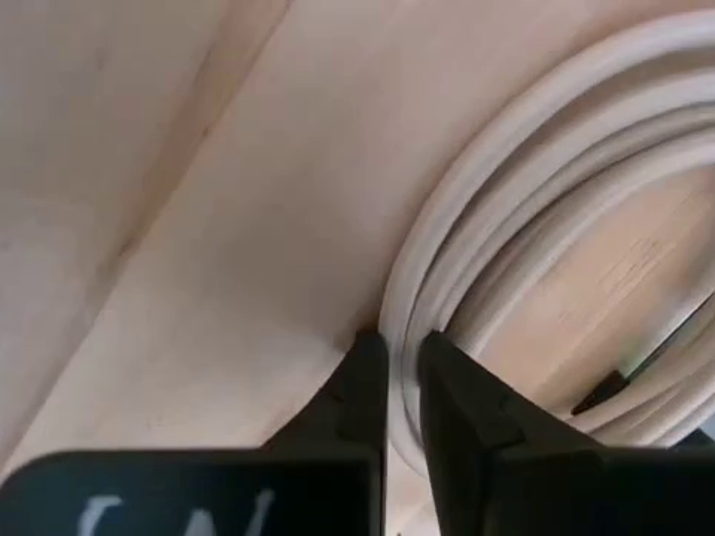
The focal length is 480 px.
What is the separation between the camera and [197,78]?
0.062 meters

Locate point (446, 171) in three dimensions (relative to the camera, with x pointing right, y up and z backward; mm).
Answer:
(16, 17, -87)

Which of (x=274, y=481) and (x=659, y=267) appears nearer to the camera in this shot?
(x=274, y=481)

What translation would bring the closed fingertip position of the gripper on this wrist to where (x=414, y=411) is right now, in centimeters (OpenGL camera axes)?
(0.3, -1.4, -0.3)

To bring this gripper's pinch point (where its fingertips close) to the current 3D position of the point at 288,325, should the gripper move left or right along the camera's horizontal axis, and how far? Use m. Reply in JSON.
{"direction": "left", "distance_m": 0.024}

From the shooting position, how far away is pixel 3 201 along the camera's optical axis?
61 mm

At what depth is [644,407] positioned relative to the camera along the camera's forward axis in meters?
0.148

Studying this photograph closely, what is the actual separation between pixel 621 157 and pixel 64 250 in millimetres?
104

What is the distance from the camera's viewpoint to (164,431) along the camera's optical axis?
0.095m

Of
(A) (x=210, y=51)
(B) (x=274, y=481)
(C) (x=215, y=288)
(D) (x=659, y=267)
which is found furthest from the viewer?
(D) (x=659, y=267)

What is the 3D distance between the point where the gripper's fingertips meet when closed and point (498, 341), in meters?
0.029

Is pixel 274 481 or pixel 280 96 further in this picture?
pixel 280 96

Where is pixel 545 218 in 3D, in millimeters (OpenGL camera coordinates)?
(40, 11, -102)

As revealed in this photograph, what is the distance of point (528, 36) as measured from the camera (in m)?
0.079

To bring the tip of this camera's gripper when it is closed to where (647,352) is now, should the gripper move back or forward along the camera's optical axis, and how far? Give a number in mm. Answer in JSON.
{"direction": "forward", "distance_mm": 46}

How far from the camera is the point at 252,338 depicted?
9.0 centimetres

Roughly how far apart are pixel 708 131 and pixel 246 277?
3.96 inches

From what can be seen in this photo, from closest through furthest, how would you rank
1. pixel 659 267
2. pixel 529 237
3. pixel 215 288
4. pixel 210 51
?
pixel 210 51 < pixel 215 288 < pixel 529 237 < pixel 659 267

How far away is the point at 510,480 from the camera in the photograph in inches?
2.10

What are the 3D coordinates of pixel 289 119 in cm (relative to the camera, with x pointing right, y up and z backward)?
(-1.0, 2.1, -7.0)

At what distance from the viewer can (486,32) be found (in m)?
0.076

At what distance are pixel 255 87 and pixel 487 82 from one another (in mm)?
39

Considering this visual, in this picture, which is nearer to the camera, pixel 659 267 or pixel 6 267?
pixel 6 267

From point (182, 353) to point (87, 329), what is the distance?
1.6 centimetres

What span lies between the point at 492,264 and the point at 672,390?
87 mm

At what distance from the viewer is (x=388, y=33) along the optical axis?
6.9 centimetres

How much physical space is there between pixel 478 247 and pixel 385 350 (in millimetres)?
28
